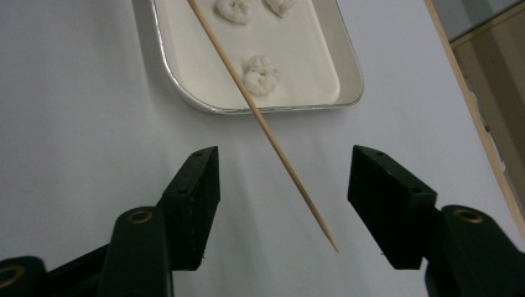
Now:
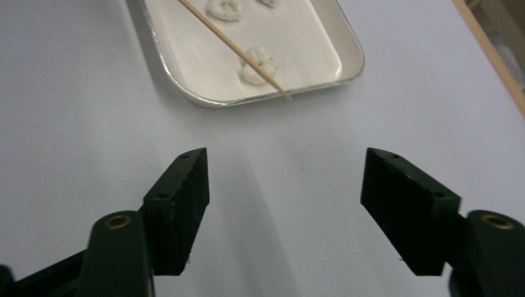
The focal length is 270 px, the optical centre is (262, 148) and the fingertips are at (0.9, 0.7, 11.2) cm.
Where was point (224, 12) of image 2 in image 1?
[233, 13]
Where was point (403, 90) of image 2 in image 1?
[393, 121]
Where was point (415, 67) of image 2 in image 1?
[405, 99]
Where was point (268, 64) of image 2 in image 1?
[271, 76]
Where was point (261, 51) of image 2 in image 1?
[266, 61]
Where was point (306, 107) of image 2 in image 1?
[303, 125]
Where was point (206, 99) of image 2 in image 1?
[204, 103]
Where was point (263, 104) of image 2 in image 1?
[261, 117]
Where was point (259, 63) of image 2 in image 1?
[262, 73]
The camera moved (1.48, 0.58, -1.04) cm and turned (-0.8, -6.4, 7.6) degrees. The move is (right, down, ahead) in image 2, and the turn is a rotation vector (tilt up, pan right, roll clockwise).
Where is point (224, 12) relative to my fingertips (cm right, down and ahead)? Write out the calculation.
Same point in image 1: (233, 13)
Lens distortion: small
Corrected for the turn = (233, 13) rotated by (0.8, 6.4, -7.6) degrees = (245, 13)
Parallax in x = 245 - 224 = 21 px
Pixels from centre = 245 - 262 = -17 px
Depth = (focal length · move right - pixels from centre · move ahead) / parallax = (270 · 1.48 - (-17) · (-1.04)) / 21 = (399.6 - 17.68) / 21 = 381.92 / 21 = 18.2 cm
Right of the camera = (x - centre x) · depth / focal length = (224 - 262) · 18.2 / 270 = -2.6 cm
Down from the camera = (y - centre y) · depth / focal length = (12 - 148) · 18.2 / 270 = -9.2 cm
From the fingertips = (right, down, depth) - fingertips = (-2.6, -9.2, 18.2) - (0.9, 0.7, 11.2) = (-3.5, -9.9, 7.0) cm
If I closed now, would that point be between the fingertips? no
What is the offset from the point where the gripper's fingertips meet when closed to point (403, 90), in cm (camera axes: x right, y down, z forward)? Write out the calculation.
Same point in image 1: (393, 121)
Lens distortion: small
Corrected for the turn = (393, 121) rotated by (0.8, 6.4, -7.6) degrees = (427, 95)
Parallax in x = 427 - 403 = 24 px
Pixels from centre = 427 - 262 = 165 px
Depth = (focal length · move right - pixels from centre · move ahead) / parallax = (270 · 1.48 - 165 · (-1.04)) / 24 = (399.6 - (-171.6)) / 24 = 571.2 / 24 = 23.8 cm
Right of the camera = (x - centre x) · depth / focal length = (403 - 262) · 23.8 / 270 = 12.4 cm
Down from the camera = (y - centre y) · depth / focal length = (90 - 148) · 23.8 / 270 = -5.1 cm
From the fingertips = (right, down, depth) - fingertips = (12.4, -5.1, 23.8) - (0.9, 0.7, 11.2) = (11.5, -5.8, 12.6) cm
If I closed now, would that point be between the fingertips? no
